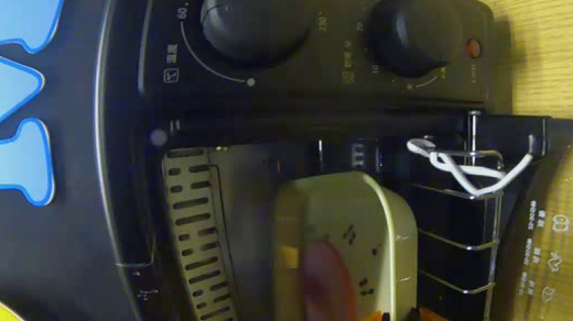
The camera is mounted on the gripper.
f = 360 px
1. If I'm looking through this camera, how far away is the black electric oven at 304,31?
4.3 inches
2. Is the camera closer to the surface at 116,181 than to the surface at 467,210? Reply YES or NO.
YES
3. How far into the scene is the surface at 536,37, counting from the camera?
5.4 inches
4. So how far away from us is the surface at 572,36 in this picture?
4.6 inches
